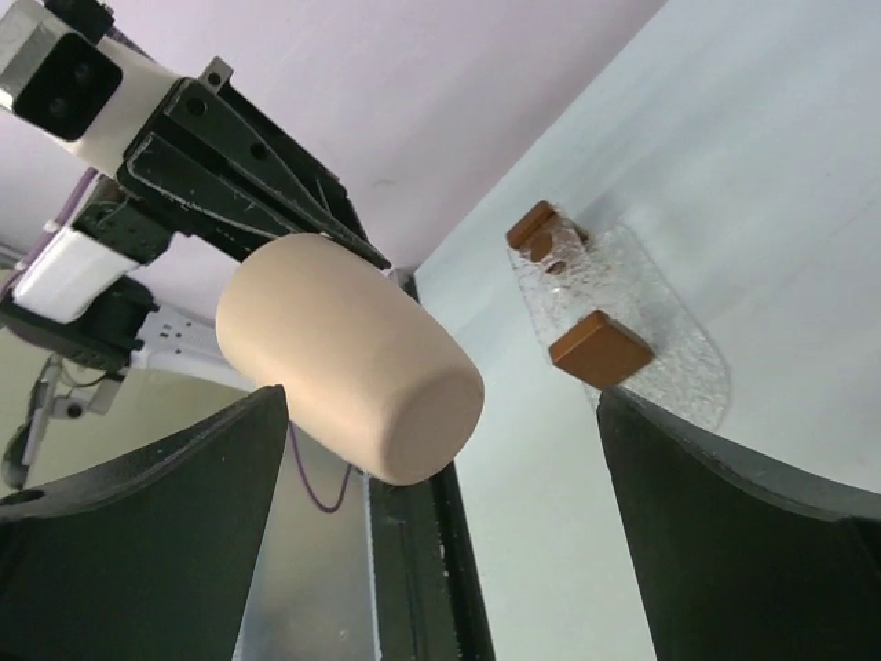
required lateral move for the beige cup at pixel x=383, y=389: left
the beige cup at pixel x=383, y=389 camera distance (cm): 18.2
